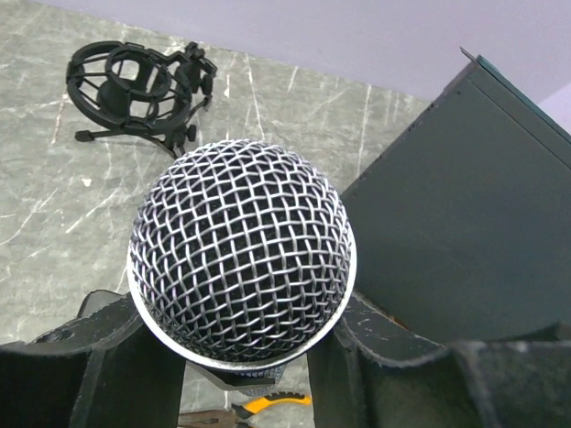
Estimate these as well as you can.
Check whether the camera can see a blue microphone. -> No
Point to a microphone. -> (242, 252)
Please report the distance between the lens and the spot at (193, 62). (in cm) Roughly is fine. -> 37
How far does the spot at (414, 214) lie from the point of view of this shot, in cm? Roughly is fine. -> 47
